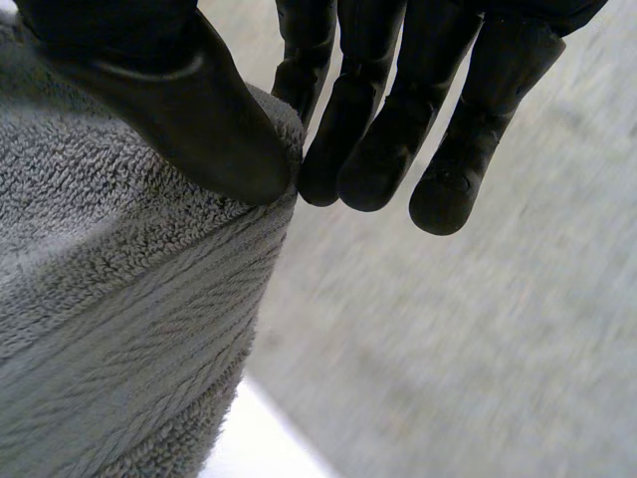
Query: Could you tell me how far apart pixel (x=607, y=57) and pixel (x=352, y=445) really are? No need to be exact. Say it as you would aloud.
Result: Sixty centimetres.
Query: What's the depth of pixel (x=627, y=362) in this frame? No need to be exact. Say it as you would aloud.
Result: Forty-six centimetres.
Query: Could you check if pixel (x=352, y=445) is closer to the camera than 20 centimetres? Return a boolean.
Result: False
Query: What's the as-the-crow-flies distance from pixel (x=440, y=452) to pixel (x=629, y=327)? No need to be exact. Say it as you would aloud.
Result: Twenty-eight centimetres.
